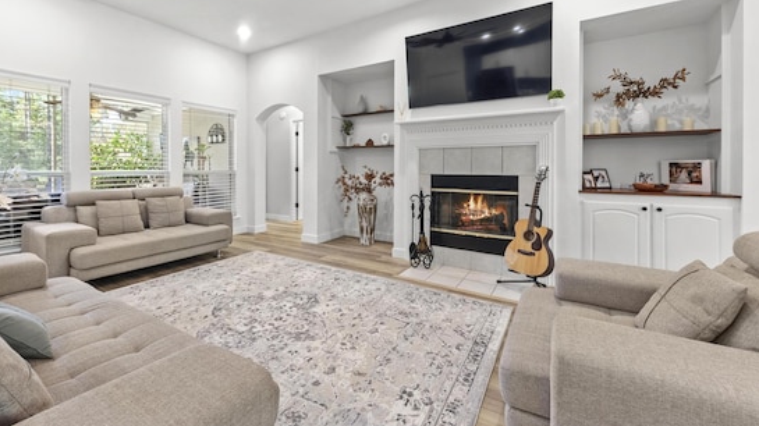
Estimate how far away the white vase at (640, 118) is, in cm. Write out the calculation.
Edges: (639, 101), (639, 131)
True size ≈ 27.2 cm
Size in the image = 131 − 101 = 30 px
Focal length ≈ 340 px
Distance from the camera = focal length × true size / size in the image = 340 × 27.2 / 30 = 308.3 cm
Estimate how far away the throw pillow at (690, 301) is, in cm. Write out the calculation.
Edges: (657, 288), (728, 327)
True size ≈ 28.5 cm
Size in the image = √((728 − 657)² + (327 − 288)²) = 81 px
Distance from the camera = focal length × true size / size in the image = 340 × 28.5 / 81 = 119.6 cm
